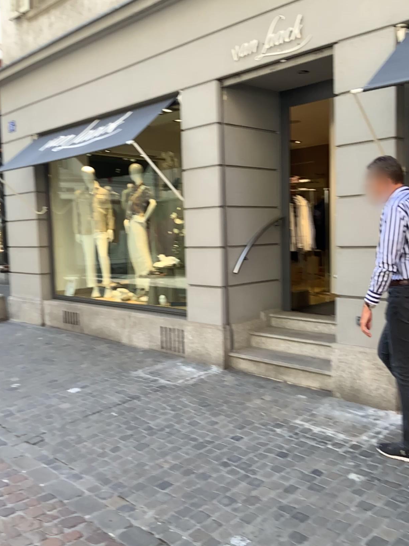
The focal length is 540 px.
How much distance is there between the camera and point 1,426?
411 centimetres

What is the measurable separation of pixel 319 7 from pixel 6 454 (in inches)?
163

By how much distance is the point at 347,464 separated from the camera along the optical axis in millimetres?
3308

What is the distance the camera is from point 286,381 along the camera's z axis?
194 inches

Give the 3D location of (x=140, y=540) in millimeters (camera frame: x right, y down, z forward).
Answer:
(-312, 1304, 2625)

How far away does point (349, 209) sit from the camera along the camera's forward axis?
433 centimetres

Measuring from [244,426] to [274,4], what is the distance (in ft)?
11.7

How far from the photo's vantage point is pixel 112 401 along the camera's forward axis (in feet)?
15.0

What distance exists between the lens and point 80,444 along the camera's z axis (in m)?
3.76

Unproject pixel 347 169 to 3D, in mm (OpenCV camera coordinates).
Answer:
(1142, -828, 4306)

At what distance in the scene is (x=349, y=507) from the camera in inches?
112

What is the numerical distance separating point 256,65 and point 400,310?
2.86 m

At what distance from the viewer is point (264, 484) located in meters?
3.11

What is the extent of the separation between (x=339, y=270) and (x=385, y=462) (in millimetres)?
1647

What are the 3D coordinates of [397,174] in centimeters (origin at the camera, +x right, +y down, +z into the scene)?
(116, -59, 323)

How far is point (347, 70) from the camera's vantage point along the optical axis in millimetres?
4247
